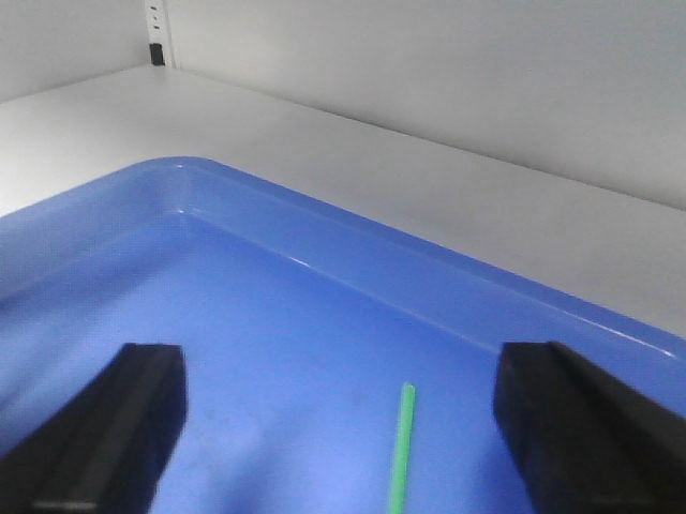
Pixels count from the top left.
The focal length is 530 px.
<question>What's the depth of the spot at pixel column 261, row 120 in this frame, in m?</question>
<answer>0.465 m</answer>
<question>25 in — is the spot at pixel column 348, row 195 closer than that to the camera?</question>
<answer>Yes</answer>
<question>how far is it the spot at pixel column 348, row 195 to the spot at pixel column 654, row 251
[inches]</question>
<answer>7.3 in</answer>
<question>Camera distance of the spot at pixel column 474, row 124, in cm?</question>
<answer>41.5 cm</answer>
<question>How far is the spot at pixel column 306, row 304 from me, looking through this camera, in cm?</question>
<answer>26.0 cm</answer>
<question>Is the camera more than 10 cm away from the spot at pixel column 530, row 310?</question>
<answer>Yes</answer>
